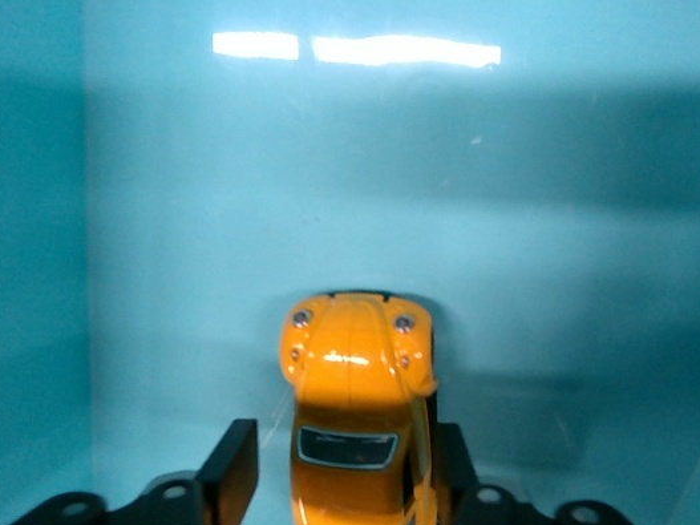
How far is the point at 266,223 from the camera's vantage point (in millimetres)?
170

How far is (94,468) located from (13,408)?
0.063 m

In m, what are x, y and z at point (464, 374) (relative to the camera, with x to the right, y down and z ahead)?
(0.038, 0.037, 0.168)

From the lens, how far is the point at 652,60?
12.9 cm

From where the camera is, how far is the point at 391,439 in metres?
0.145

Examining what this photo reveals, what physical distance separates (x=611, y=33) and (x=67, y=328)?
19.6 centimetres

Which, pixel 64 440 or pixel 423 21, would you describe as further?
pixel 64 440

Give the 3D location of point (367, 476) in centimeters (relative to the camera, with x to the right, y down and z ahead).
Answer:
(0.5, 6.0, 14.3)

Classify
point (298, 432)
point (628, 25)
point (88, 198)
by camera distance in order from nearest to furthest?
point (628, 25) → point (298, 432) → point (88, 198)

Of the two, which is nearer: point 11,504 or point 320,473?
point 320,473

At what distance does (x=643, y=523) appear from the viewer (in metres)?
0.168

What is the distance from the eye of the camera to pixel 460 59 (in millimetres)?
141

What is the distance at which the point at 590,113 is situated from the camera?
0.447ft

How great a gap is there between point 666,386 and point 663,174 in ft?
0.215

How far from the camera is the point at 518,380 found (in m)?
0.164

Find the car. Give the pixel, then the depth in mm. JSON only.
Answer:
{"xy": [353, 372], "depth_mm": 145}

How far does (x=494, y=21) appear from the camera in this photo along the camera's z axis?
136 millimetres

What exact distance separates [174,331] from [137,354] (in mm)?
20
